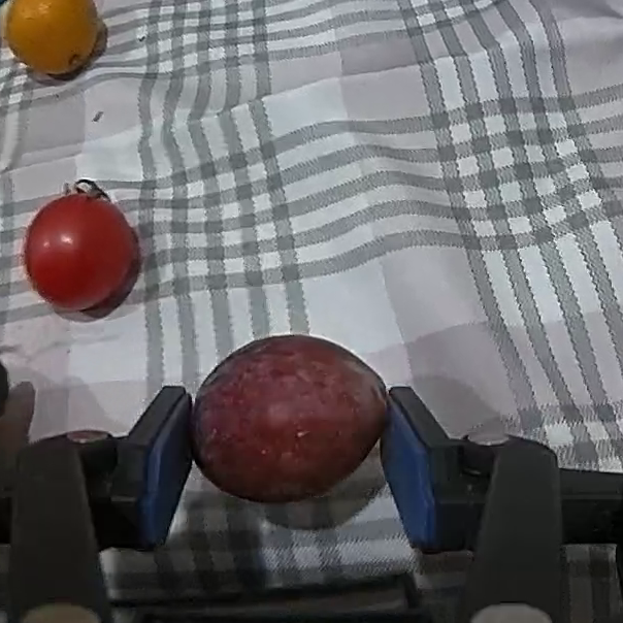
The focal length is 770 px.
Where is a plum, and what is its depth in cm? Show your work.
Pixel: (288, 432)
Edges: (217, 487), (352, 353)
Size in pixels = sqrt((352 - 217)**2 + (487 - 353)**2) = 190 px
Physical size ~ 3.5 cm
Depth = focal length * physical size / size in pixels = 770 * 3.5 / 190 = 14.2 cm
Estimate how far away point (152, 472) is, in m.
0.106
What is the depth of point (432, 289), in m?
0.204
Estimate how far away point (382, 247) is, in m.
0.215
